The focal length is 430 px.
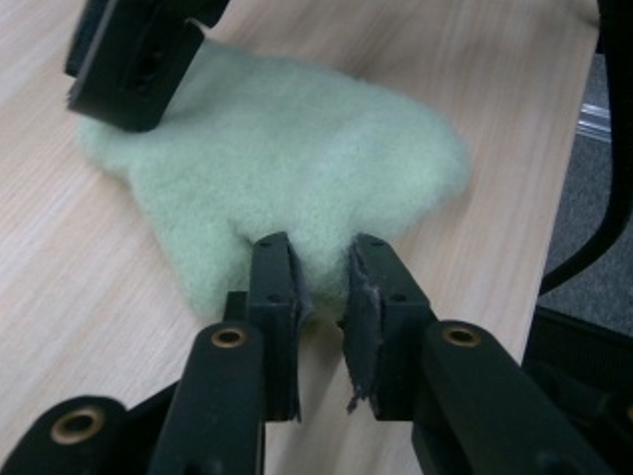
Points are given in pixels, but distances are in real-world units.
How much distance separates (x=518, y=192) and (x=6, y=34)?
204 mm

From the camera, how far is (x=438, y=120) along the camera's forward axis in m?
0.136

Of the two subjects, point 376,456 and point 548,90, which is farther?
point 548,90

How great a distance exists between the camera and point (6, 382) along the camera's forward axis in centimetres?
10.6

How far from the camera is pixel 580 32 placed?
17.0cm

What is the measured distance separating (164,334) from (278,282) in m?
0.050

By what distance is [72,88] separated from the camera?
0.112 m

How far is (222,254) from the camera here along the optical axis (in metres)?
0.102

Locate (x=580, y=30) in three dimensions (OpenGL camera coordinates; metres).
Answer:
(0.099, 0.078, -0.171)

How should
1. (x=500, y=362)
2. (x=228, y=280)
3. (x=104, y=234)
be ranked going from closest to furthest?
(x=500, y=362) → (x=228, y=280) → (x=104, y=234)

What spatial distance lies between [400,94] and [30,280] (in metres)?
0.131

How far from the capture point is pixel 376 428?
105mm

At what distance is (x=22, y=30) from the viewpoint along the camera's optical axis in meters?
0.170

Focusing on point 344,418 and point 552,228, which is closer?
point 344,418

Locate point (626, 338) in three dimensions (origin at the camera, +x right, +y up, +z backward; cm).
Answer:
(19.8, -6.5, -29.1)

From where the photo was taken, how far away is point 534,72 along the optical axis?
161 millimetres

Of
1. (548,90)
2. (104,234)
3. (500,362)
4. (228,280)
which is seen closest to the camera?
(500,362)

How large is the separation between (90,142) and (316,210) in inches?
3.32

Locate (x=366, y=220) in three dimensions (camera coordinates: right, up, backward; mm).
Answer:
(12, 4, -107)

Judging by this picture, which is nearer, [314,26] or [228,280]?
[228,280]

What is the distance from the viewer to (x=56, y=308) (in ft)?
0.380

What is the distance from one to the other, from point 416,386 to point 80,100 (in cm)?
10.8

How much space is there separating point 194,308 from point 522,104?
129mm
